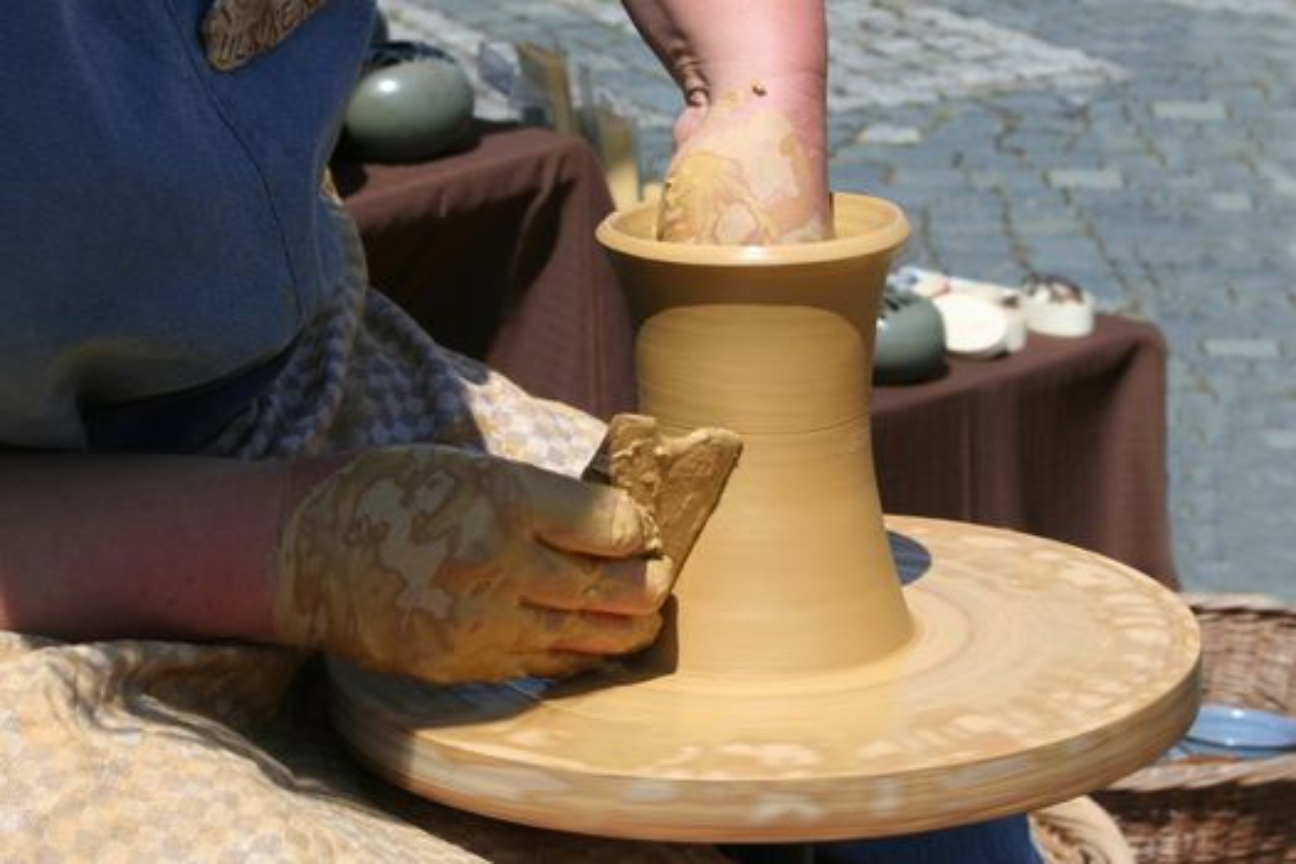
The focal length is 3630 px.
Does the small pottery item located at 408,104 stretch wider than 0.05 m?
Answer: yes
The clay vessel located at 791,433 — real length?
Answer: about 0.19 m
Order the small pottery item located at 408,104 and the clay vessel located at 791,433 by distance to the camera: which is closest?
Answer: the clay vessel
